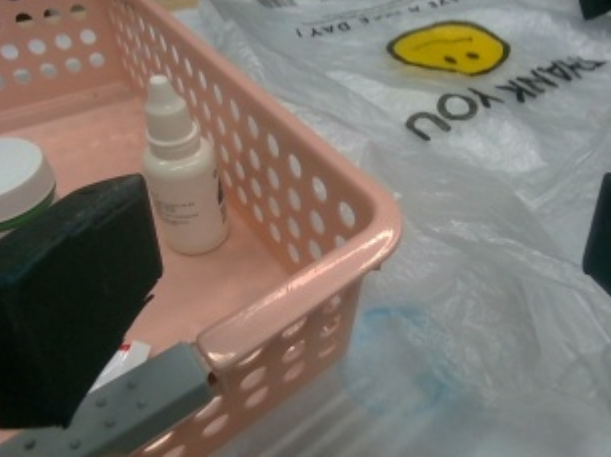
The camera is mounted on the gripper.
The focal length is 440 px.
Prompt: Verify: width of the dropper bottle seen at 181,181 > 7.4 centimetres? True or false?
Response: False

